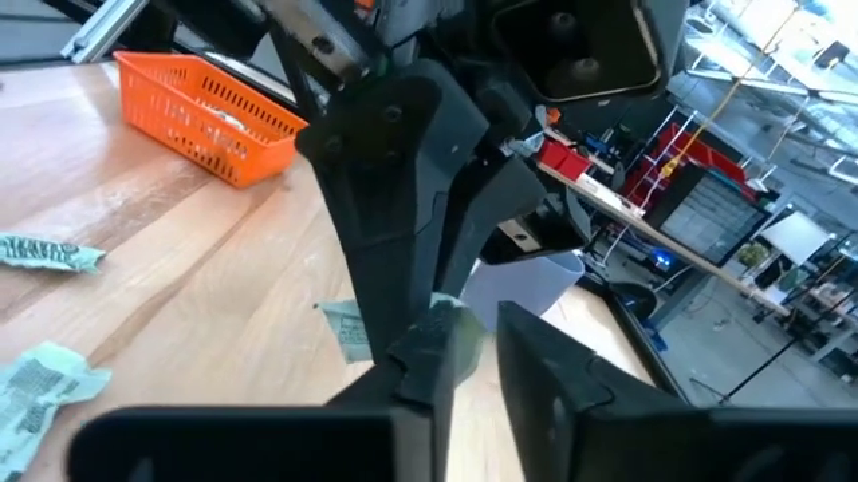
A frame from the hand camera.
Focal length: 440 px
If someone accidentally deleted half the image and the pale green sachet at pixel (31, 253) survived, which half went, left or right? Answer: Right
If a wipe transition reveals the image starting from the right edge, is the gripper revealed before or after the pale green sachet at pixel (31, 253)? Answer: Before
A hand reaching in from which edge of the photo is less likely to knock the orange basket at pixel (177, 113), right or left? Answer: Right
